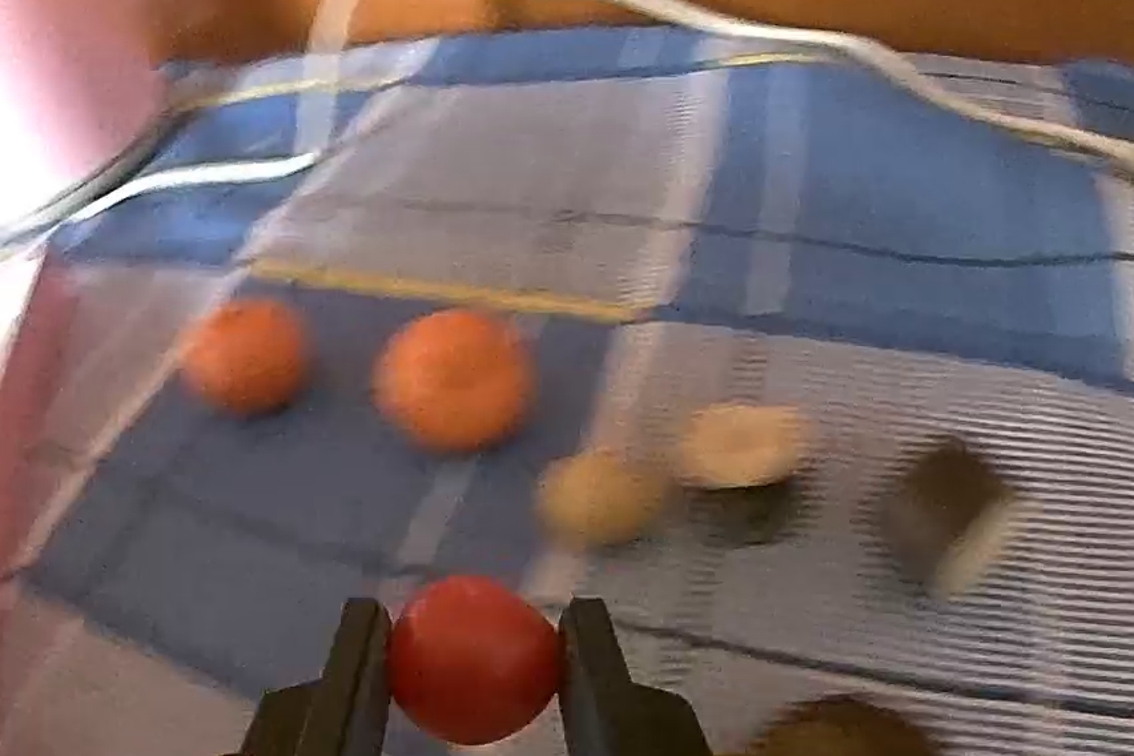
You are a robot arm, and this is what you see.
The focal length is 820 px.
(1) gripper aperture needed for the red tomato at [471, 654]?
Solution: 2.5 centimetres
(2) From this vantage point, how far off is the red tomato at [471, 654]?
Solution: Roughly 11.0 centimetres.
